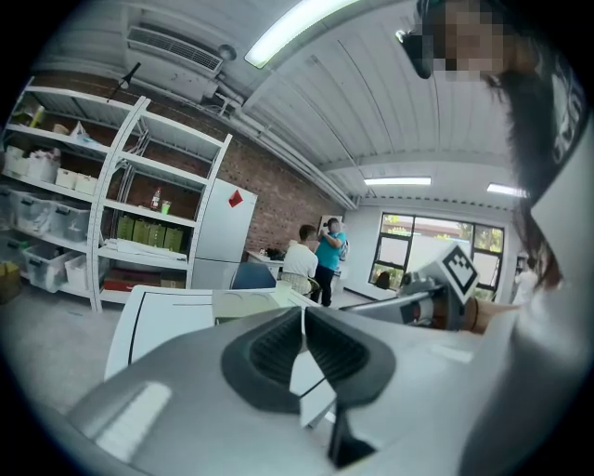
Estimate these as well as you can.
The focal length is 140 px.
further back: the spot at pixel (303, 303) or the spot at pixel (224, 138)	the spot at pixel (224, 138)
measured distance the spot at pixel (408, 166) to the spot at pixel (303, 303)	3.04 m
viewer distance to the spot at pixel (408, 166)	2.12 m
